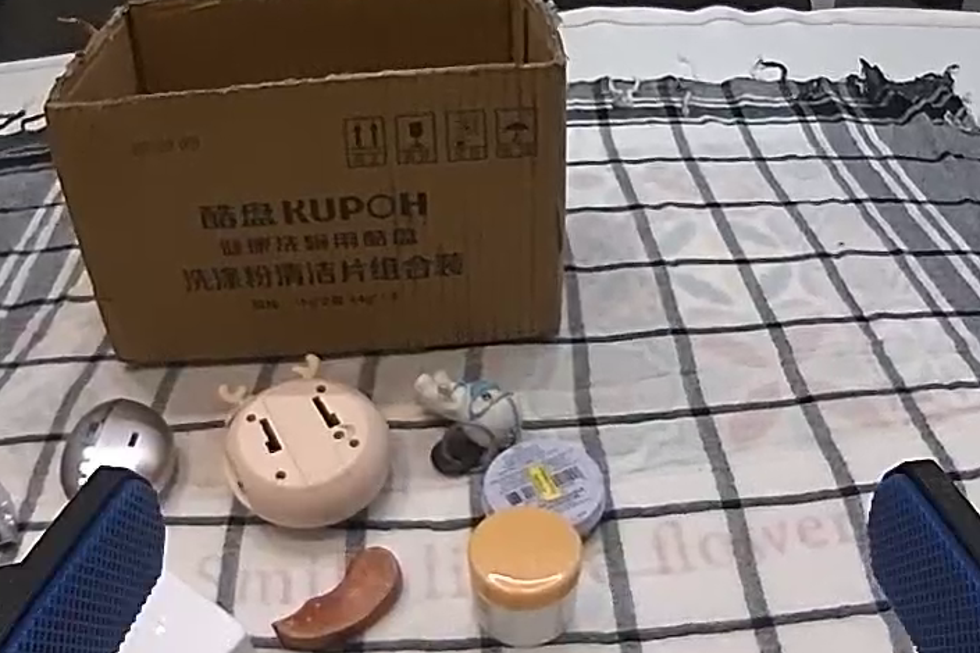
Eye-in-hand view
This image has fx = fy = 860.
Which is nearer to the camera, would you say: the small grey figurine near column 469, row 410 or the white plug adapter near column 188, row 649? Answer: The white plug adapter
Which is nearer to the camera, would you say: the orange lid near column 524, row 574 or the open cardboard box near column 319, row 213? Answer: The orange lid
Tell me the distance between the flat round tin near column 544, row 481 and the open cardboard box near column 319, row 213. Roughly is fine. Answer: 15 cm
What width must the gripper clear to close on the orange lid near column 524, row 574? Roughly is fine. Answer: 4 cm
